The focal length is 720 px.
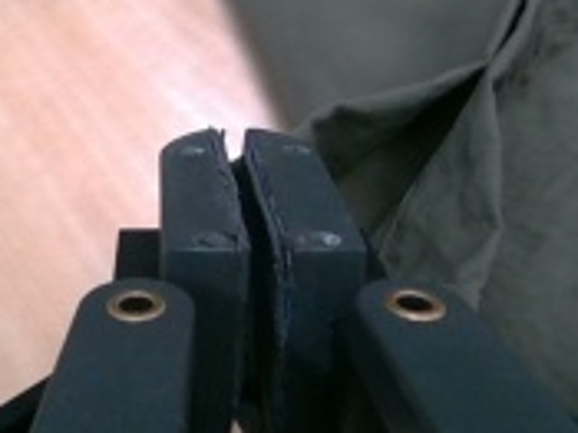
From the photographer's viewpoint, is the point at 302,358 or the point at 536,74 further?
the point at 536,74

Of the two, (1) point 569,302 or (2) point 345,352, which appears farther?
(1) point 569,302

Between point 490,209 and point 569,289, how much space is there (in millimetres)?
17

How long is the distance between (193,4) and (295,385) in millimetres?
130

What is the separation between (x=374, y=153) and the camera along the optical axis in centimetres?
15.6

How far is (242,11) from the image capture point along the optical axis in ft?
0.600

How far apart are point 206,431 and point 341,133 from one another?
84 mm

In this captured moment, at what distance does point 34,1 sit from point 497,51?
12.1 cm

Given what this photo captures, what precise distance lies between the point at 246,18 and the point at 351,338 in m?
0.125

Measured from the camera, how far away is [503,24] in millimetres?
164

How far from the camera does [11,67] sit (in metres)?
0.177

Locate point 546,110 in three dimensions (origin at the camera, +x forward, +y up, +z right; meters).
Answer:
(0.152, 0.022, 0.051)

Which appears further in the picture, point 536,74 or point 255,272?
point 536,74

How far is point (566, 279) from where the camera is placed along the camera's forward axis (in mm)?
121

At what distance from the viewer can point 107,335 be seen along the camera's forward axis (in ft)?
0.220

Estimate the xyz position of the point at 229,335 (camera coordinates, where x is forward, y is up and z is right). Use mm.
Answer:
(80, -13, -7)

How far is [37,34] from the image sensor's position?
0.598 ft

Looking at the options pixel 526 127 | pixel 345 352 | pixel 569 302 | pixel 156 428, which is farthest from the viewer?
pixel 526 127

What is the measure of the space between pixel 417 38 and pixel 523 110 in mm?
32

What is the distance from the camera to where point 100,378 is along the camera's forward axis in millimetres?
62

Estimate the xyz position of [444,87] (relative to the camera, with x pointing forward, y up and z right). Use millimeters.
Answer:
(150, 26, 31)

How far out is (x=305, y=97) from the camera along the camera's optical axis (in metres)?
0.166

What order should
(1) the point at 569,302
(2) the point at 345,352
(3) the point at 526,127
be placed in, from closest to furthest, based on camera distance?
(2) the point at 345,352 < (1) the point at 569,302 < (3) the point at 526,127
